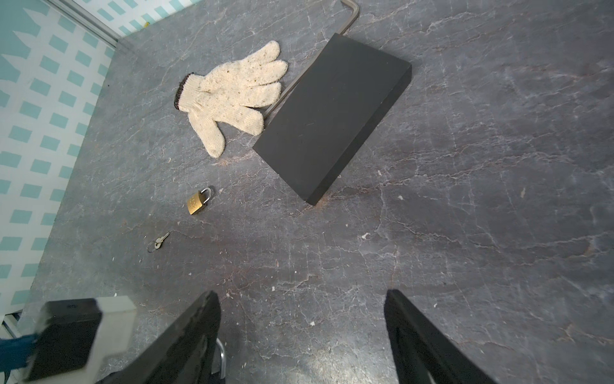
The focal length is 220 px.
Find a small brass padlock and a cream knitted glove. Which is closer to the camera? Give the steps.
Small brass padlock: pixel (197, 202), depth: about 30.2 cm
Cream knitted glove: pixel (216, 96), depth: about 34.1 cm
Comparison: 30.2 < 34.1
Answer: small brass padlock
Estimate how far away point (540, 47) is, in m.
0.18
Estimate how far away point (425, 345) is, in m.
0.07
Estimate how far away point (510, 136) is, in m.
0.18
